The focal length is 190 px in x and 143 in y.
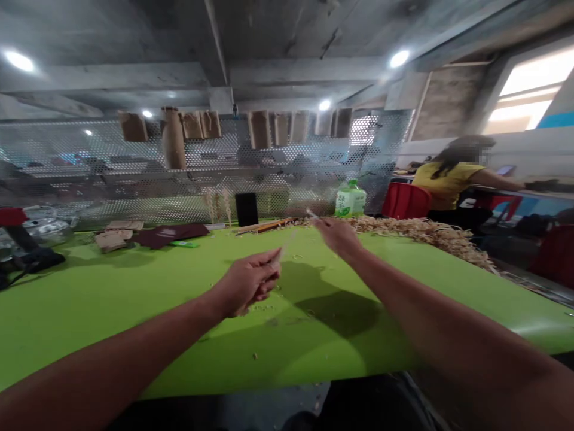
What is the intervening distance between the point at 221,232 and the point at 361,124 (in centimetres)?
71.6

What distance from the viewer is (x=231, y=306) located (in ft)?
0.782

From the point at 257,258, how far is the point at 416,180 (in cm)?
188.3

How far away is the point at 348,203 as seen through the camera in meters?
0.768

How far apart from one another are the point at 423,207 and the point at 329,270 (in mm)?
1474

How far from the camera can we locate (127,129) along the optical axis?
503 millimetres

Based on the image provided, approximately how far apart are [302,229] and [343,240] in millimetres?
323

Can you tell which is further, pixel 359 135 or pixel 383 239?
pixel 359 135

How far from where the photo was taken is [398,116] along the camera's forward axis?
29.70 inches

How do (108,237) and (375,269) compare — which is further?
(108,237)

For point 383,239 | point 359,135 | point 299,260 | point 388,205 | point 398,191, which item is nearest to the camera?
point 299,260

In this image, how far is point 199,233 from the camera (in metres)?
0.642

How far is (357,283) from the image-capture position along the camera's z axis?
423 millimetres

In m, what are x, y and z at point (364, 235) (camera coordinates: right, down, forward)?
(0.250, 0.089, 0.687)

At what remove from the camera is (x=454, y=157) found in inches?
62.53

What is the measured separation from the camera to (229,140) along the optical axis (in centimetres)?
529.0

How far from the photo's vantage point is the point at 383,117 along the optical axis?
74.8cm

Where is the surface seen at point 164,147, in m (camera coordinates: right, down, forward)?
(-0.379, -0.279, 0.536)

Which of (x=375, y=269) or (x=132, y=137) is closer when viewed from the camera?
(x=375, y=269)

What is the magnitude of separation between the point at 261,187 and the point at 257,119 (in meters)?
0.951

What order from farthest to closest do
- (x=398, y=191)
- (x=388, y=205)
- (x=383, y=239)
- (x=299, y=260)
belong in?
(x=388, y=205), (x=398, y=191), (x=383, y=239), (x=299, y=260)

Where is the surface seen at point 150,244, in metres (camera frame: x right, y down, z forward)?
(-0.443, 0.125, 0.549)

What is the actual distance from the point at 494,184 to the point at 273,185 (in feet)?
4.994
